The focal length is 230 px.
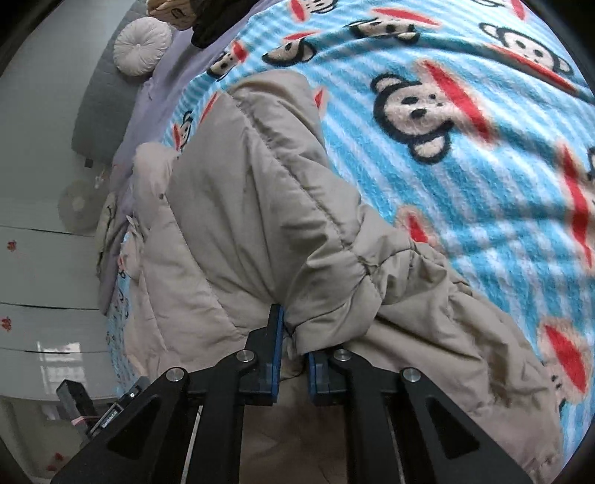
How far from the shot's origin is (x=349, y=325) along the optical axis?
8.3 cm

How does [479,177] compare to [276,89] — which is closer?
[479,177]

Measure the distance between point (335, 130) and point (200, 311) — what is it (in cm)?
14.5

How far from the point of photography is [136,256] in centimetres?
26.4

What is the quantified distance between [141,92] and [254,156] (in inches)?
55.65

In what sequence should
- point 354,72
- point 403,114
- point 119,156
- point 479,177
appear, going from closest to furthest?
point 479,177 → point 403,114 → point 354,72 → point 119,156

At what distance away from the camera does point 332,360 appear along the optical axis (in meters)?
0.075

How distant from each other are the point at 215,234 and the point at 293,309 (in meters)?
0.063

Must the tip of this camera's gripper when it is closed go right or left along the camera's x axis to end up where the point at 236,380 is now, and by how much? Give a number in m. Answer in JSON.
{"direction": "left", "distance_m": 0.019}

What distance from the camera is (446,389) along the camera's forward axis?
6.3cm

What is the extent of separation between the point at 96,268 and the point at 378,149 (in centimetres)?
125.2

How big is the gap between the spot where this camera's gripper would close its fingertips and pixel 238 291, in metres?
0.035

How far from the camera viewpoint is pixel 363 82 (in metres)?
0.124

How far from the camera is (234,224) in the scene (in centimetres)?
11.4

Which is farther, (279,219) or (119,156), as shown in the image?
(119,156)

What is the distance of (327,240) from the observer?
3.43 inches

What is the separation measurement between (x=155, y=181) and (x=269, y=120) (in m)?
0.172

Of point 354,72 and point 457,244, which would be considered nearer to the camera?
point 457,244

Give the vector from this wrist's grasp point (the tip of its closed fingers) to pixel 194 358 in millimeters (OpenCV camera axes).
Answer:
(-66, 33, 2)

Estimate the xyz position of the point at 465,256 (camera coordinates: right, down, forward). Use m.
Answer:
(0.085, 0.001, 0.088)

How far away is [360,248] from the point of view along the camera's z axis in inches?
3.29

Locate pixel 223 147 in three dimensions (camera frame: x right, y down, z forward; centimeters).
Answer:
(-4.1, -6.3, 12.1)

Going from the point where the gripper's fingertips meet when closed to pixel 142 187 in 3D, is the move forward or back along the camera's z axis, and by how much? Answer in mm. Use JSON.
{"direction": "forward", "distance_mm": 82}

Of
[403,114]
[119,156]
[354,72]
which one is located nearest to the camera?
[403,114]

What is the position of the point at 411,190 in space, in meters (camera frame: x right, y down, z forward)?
(0.062, -0.033, 0.105)

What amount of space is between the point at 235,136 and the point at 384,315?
0.119 meters

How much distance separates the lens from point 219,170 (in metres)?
0.122
